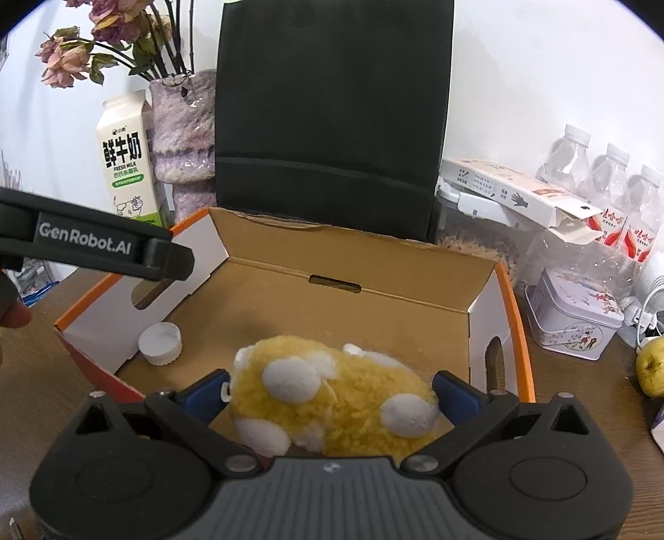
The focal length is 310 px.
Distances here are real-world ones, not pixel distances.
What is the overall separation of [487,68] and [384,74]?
15.6 centimetres

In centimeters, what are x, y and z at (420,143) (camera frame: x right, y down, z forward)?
(7.4, -13.2, 23.1)

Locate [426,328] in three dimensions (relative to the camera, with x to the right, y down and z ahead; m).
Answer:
(0.092, 0.028, 0.291)

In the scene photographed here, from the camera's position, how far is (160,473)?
4.7 centimetres

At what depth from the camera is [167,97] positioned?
0.27 m

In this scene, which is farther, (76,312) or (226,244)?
(226,244)

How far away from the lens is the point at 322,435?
0.11 meters

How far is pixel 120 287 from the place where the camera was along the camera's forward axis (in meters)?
0.23

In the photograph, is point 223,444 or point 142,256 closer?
point 223,444

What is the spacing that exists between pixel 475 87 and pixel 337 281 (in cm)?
28.6

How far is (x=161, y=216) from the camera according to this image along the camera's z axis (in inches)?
15.49

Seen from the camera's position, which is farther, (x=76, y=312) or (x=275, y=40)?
(x=275, y=40)

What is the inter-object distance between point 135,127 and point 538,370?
0.55 metres

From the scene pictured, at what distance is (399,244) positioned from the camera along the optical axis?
287 millimetres

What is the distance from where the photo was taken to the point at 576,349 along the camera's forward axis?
254mm

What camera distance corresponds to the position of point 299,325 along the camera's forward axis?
0.29 m

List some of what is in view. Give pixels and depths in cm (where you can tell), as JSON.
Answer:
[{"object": "small tin", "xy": [573, 320], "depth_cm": 23.9}, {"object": "yellow plush toy", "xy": [332, 399], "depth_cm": 11.4}, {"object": "long carton", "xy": [519, 195], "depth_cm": 21.4}, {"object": "cap", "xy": [160, 344], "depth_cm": 23.5}, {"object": "green fruit", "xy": [652, 366]}]

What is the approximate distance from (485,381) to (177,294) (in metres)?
0.30
